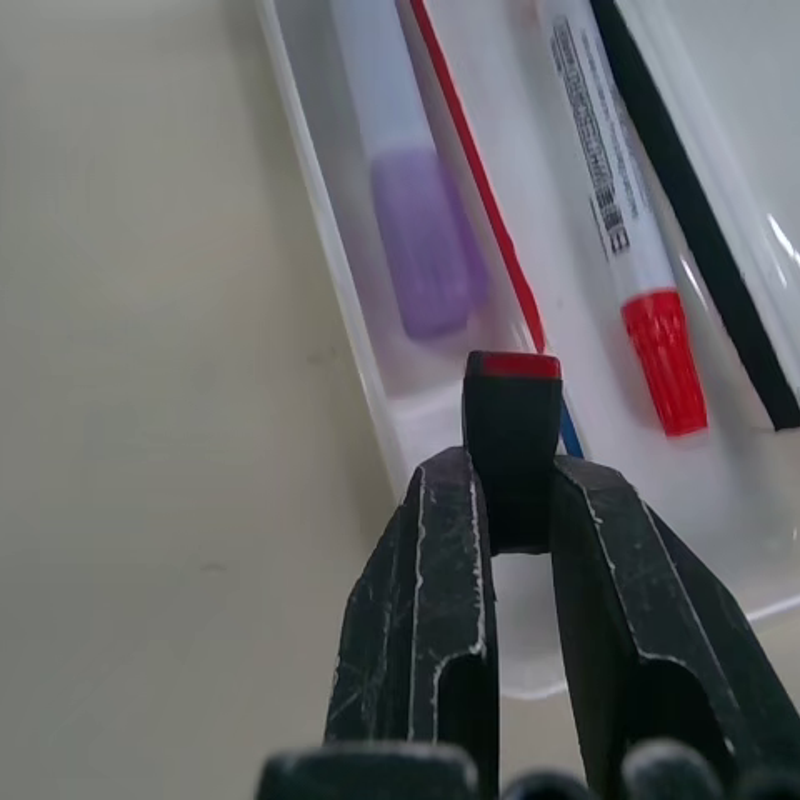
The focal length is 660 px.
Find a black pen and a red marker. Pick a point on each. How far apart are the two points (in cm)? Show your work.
Black pen: pixel (692, 185), depth ~ 15.2 cm
Red marker: pixel (609, 159), depth ~ 15.4 cm
Gap across the image ~ 2.0 cm
Depth gap = 15.4 - 15.2 = 0.2 cm
Total distance = sqrt(gap across the image**2 + depth gap**2) = sqrt(2.0**2 + 0.2**2) = 2.0 cm
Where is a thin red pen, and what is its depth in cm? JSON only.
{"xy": [475, 167], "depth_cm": 15.4}
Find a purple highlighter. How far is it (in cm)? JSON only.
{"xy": [414, 219], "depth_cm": 13.8}
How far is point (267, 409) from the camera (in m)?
0.14
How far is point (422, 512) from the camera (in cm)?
7.8
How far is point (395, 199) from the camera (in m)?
0.14
